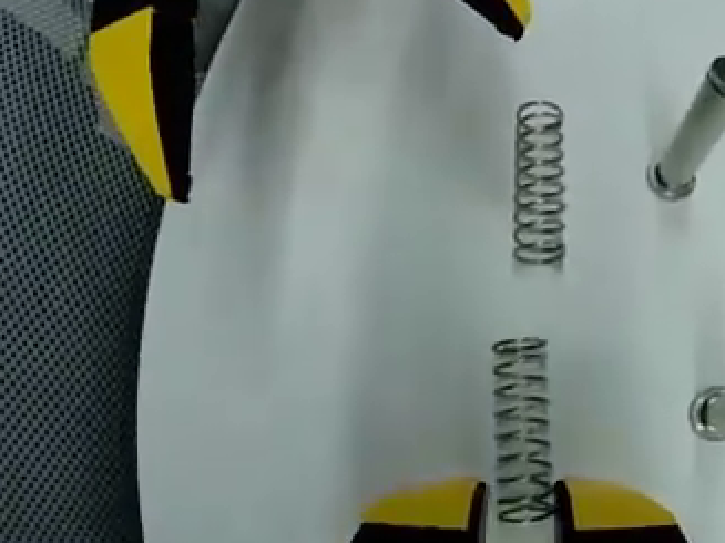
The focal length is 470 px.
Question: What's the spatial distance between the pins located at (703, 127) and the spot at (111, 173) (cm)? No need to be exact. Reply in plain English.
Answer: Approximately 23 centimeters.

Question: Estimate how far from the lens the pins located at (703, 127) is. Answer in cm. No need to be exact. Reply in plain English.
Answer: About 9 centimeters from the camera.

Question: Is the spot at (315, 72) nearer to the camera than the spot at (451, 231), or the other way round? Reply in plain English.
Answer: The spot at (451, 231).

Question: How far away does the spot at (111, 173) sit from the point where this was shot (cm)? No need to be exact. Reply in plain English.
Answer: That's 20 centimeters.

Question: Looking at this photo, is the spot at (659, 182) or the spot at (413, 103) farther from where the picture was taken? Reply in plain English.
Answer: The spot at (413, 103) is more distant.

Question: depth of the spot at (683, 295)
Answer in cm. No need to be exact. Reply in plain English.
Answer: Looks like 12 centimeters.

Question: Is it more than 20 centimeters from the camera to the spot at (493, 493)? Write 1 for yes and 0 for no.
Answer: 0

